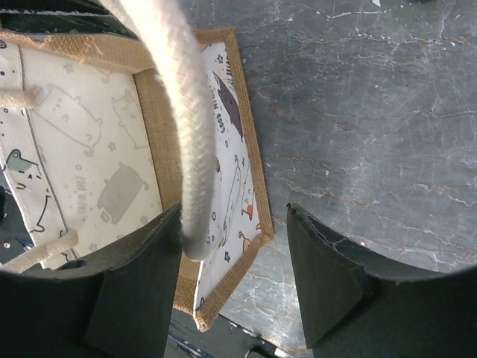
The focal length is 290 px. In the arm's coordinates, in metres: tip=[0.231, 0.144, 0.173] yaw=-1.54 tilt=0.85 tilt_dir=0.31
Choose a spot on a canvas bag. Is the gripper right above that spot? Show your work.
Canvas bag: pixel (206, 283)
Going straight down, the gripper lands at: (234, 212)
Offset right in the image ≈ -0.027 m
Offset up in the image ≈ -0.051 m
Image right, in the arm's axes = (cos(yaw), sin(yaw)) = (cos(-1.54), sin(-1.54)) = (0.031, -1.000)
Image up, in the arm's axes = (-sin(yaw), cos(yaw)) = (1.000, 0.031)
Move = offset right × image right + offset up × image up = -0.027 × (0.031, -1.000) + (-0.051) × (1.000, 0.031) = (-0.052, 0.025) m
New position = tip + move = (0.231, 0.144) + (-0.052, 0.025) = (0.179, 0.169) m
Length of the move = √((-0.052)² + 0.025²) = 0.058 m
Lined up (within 0.02 m)? 0.058 ≥ 0.02, so no
